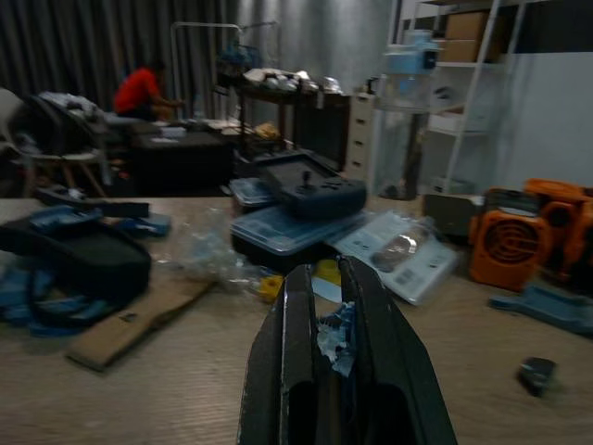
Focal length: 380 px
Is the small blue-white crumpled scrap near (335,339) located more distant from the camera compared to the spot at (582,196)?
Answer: Nope.
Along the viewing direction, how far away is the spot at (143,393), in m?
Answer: 0.255 m.
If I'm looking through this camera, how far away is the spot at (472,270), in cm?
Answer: 40.5 cm.
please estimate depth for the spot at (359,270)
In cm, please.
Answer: 9.9 cm.
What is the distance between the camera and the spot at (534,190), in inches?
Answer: 17.4 in.
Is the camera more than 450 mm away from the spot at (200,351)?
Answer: Nope.
